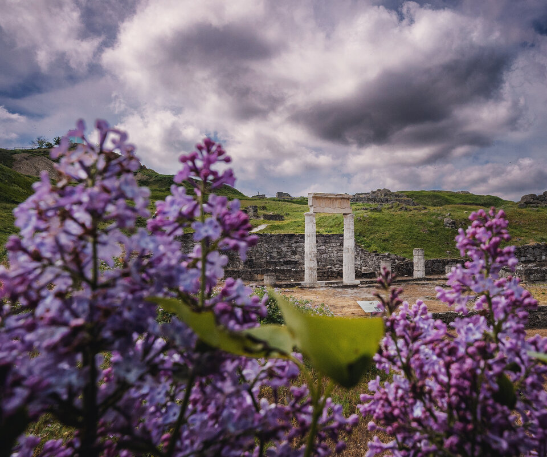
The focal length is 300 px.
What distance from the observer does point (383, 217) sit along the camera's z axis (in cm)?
2806

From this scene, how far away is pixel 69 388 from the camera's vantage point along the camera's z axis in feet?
1.95

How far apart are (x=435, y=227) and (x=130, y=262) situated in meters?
29.6

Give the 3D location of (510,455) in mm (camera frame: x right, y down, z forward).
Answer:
(611, 582, 764)

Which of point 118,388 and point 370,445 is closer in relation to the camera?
point 118,388

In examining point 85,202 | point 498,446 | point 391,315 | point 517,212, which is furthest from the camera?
point 517,212

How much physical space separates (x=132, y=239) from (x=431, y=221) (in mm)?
30441

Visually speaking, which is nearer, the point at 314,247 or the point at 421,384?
the point at 421,384

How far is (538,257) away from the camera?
21344mm

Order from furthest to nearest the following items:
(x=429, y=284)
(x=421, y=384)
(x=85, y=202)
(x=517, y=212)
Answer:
(x=517, y=212), (x=429, y=284), (x=421, y=384), (x=85, y=202)

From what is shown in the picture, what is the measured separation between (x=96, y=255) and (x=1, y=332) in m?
0.20

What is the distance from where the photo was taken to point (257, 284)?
51.1 feet

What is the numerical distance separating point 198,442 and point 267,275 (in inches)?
579

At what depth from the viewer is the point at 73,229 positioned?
0.68 meters

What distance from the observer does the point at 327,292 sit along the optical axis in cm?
1466

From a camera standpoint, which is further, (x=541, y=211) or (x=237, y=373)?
(x=541, y=211)

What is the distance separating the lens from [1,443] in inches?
18.1

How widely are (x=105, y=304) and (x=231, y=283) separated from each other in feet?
1.03

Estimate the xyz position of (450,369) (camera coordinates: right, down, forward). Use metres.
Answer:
(0.52, 0.42, 0.88)

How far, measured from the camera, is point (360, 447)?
2.91 metres

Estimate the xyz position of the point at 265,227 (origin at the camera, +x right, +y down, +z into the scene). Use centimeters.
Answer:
(-88, -7, 3394)

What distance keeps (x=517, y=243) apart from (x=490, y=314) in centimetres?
3053

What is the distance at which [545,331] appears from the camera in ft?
26.7
